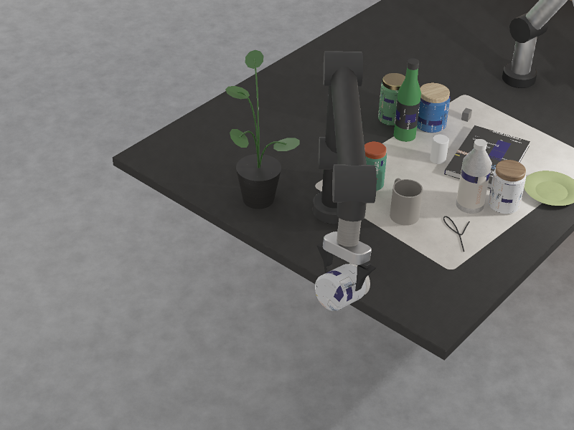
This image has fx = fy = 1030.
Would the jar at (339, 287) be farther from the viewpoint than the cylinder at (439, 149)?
No.
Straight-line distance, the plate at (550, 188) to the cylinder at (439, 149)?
About 0.30 m, straight-line.
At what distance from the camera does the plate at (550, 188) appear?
2.62 m, roughly.
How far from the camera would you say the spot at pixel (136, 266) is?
I'd estimate 3.57 m.
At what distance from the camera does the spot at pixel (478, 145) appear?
Roughly 2.44 m.
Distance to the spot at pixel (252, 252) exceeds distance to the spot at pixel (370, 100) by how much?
The spot at pixel (252, 252) is farther by 0.73 m.
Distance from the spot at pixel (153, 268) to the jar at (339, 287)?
I get 1.57 m.
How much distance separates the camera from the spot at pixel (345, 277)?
Estimated at 2.12 m.
